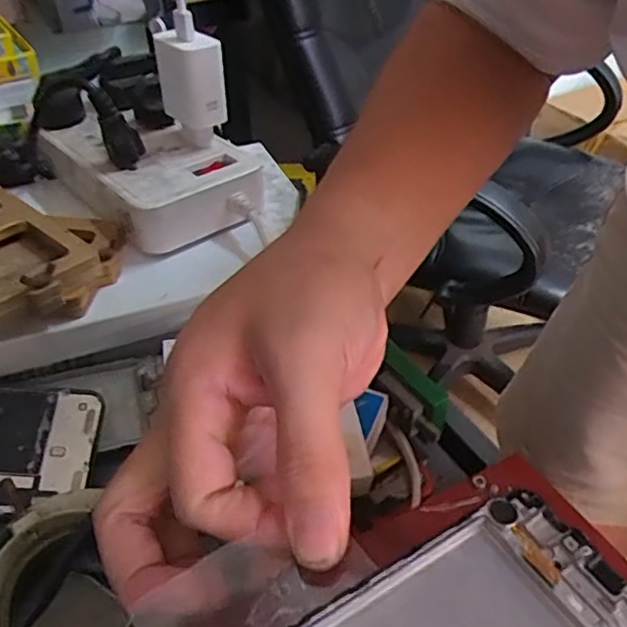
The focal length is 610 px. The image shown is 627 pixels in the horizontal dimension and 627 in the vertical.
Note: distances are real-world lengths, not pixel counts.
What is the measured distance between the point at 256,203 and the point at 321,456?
0.275 meters

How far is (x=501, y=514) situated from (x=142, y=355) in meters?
0.265

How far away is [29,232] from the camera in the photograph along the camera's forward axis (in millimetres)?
395

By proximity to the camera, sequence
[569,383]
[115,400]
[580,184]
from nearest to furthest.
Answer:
[115,400], [569,383], [580,184]

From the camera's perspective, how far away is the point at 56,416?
13.28 inches

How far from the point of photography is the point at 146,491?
8.96 inches

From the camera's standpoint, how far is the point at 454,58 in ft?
1.095

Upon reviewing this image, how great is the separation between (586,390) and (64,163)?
47.1cm

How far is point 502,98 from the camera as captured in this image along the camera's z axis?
0.355m

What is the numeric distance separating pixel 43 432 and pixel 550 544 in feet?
0.854

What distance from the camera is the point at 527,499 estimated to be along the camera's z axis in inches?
8.10

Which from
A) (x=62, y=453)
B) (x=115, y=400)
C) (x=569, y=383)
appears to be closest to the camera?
(x=62, y=453)

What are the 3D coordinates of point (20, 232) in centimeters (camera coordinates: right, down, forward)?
(-18.8, -5.2, 39.2)

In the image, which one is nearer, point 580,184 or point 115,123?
point 115,123

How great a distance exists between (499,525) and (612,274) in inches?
14.91

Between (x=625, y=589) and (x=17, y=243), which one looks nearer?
(x=625, y=589)

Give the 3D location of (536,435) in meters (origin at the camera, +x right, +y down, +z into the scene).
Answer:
(0.222, 0.122, 0.606)

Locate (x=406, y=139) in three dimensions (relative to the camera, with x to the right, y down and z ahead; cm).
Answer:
(4.6, -8.7, 30.4)

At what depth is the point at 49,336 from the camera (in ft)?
1.191

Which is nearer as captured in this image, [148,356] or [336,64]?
[148,356]

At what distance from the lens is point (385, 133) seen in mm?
302

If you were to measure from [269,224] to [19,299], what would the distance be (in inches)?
7.06

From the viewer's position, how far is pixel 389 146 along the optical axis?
29.8 centimetres
